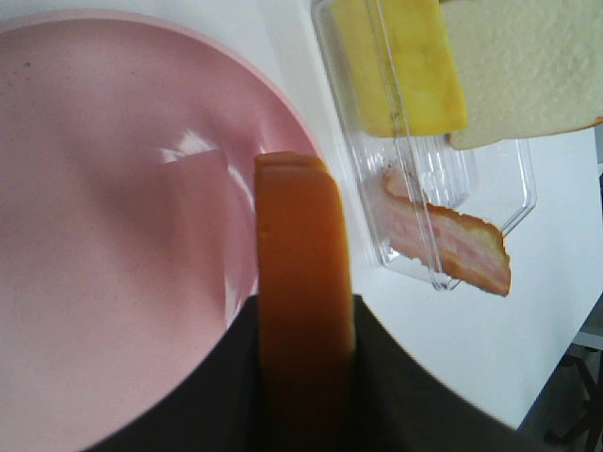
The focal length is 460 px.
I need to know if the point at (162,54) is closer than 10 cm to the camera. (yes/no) No.
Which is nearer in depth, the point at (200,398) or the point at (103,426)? The point at (200,398).
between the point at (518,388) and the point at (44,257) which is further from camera The point at (518,388).
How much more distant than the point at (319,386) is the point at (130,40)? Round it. 10 cm.
